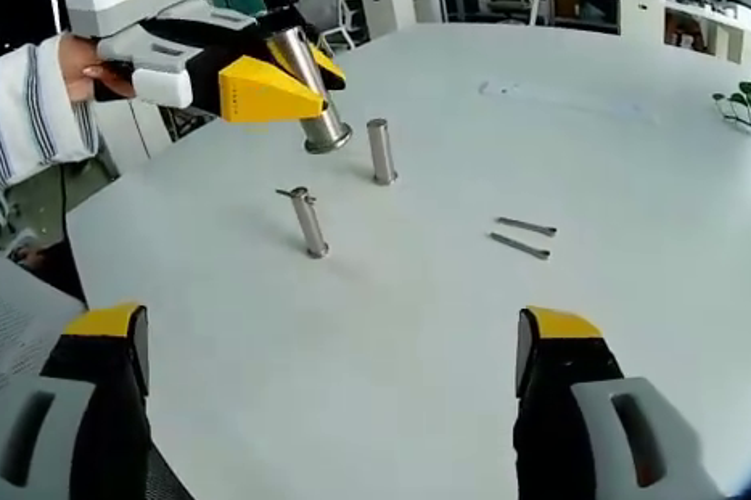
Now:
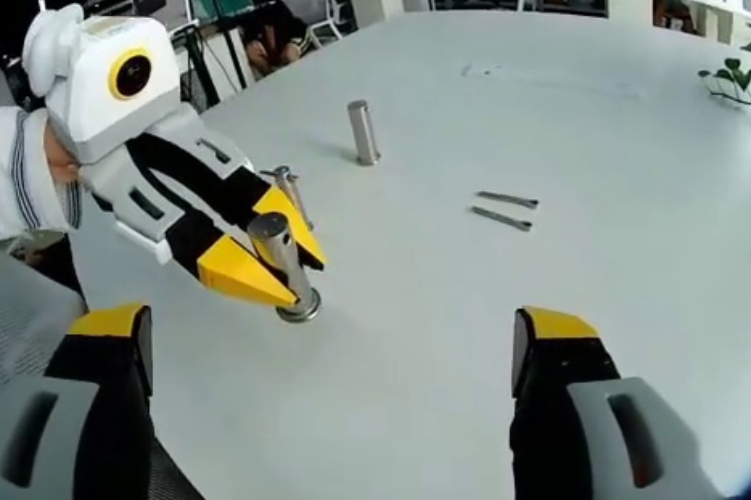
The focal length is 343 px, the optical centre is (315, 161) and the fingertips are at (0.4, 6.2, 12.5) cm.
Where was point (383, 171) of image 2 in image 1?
[400, 190]
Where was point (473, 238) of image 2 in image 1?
[491, 265]
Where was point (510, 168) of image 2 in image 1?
[524, 190]
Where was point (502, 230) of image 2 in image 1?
[520, 258]
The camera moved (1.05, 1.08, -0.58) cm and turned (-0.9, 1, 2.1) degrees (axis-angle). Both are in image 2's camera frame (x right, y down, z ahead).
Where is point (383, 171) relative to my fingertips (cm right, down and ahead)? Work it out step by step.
In image 1: (400, 190)
Lens distortion: too large to triangulate
Depth by eye ≈ 33.3 cm
Right of the camera = (x − centre x) × depth ÷ focal length = (383 − 315) × 33.3 ÷ 343 = 6.6 cm
Down from the camera = (y − centre y) × depth ÷ focal length = (171 − 161) × 33.3 ÷ 343 = 1.0 cm
Offset = (right, down, depth) − fingertips = (6.6, 1.0, 33.3) − (0.4, 6.2, 12.5) = (6.2, -5.2, 20.8) cm
If I closed now, would that point be between the fingertips? no
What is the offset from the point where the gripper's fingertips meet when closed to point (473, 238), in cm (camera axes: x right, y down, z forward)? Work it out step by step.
In image 1: (491, 265)
Lens distortion: too large to triangulate
Depth by eye ≈ 22.8 cm
Right of the camera ≈ 11.6 cm
Down from the camera ≈ 5.6 cm
Offset = (right, down, depth) − fingertips = (11.6, 5.6, 22.8) − (0.4, 6.2, 12.5) = (11.2, -0.6, 10.3) cm
If I closed now, would that point be between the fingertips? no
